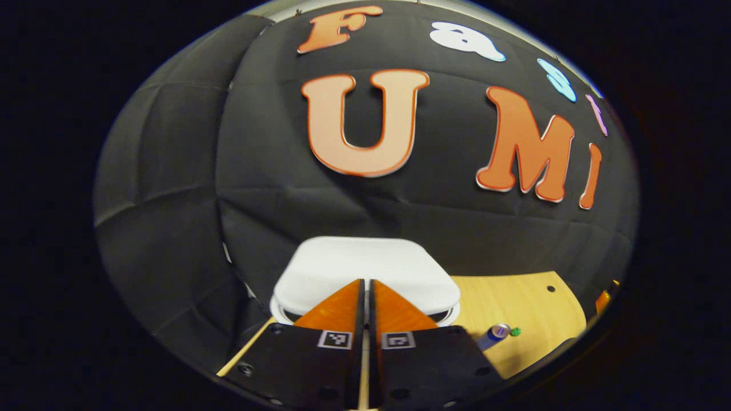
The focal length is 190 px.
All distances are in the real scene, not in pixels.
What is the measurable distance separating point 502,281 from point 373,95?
34.95 inches

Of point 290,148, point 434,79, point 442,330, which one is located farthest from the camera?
point 290,148

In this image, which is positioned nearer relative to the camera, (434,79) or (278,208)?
(434,79)

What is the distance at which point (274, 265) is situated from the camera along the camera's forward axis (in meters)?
0.624

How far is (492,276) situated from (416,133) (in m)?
0.675

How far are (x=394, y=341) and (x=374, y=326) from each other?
0.020 m

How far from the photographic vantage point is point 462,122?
363 mm

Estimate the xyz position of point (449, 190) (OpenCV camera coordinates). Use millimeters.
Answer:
(223, -54, 444)

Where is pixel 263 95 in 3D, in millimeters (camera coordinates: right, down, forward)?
(-322, -410, 403)

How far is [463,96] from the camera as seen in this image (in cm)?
33.2

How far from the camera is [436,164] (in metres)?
0.421

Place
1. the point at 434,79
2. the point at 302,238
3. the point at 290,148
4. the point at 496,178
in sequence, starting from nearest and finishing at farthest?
the point at 434,79
the point at 496,178
the point at 290,148
the point at 302,238

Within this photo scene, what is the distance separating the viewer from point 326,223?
55.9cm

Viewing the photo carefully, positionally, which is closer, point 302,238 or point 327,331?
point 327,331

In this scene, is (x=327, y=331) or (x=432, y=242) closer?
(x=327, y=331)

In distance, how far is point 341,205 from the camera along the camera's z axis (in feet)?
1.738

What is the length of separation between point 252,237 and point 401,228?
0.532 m

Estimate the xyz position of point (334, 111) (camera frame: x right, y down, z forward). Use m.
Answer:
(-0.081, -0.298, 0.419)

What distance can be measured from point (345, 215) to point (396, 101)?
388 millimetres

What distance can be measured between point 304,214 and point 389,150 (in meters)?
0.332

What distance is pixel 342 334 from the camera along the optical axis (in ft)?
0.216

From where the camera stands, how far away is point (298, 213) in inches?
21.60

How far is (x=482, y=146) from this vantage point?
14.88 inches
